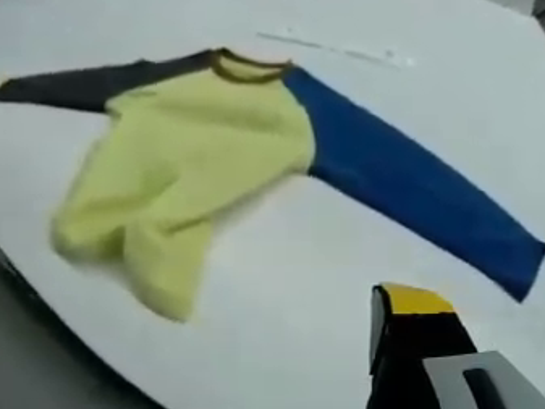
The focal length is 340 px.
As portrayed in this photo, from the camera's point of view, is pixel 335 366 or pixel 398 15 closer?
pixel 335 366

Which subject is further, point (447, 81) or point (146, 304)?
point (447, 81)

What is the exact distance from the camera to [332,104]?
0.457 m

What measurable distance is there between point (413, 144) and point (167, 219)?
310 millimetres

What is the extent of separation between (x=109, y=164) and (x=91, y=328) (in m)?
0.190

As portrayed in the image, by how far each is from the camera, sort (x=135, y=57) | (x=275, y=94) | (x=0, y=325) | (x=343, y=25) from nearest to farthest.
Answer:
(x=0, y=325), (x=275, y=94), (x=135, y=57), (x=343, y=25)

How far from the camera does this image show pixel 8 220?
1.072 ft

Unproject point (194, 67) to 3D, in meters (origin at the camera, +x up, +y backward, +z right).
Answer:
(0.223, -0.516, -0.121)

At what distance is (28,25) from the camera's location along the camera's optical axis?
740 millimetres

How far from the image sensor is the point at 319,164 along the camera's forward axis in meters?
0.386

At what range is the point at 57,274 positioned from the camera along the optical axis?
29.5 centimetres

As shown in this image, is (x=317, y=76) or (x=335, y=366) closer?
(x=335, y=366)

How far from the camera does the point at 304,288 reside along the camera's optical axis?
12.00 inches

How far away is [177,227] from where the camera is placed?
0.310 metres

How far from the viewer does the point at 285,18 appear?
0.645 meters

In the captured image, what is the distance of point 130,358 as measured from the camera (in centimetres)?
25.6

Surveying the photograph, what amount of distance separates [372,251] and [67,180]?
14.27 inches

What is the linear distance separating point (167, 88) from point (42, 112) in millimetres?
223

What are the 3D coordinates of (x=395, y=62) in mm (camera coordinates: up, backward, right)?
(229, -538, 227)

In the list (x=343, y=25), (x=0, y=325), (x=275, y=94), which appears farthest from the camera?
(x=343, y=25)

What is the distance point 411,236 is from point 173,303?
0.238m

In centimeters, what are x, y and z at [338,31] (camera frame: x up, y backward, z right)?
(32.5, -60.7, 14.7)
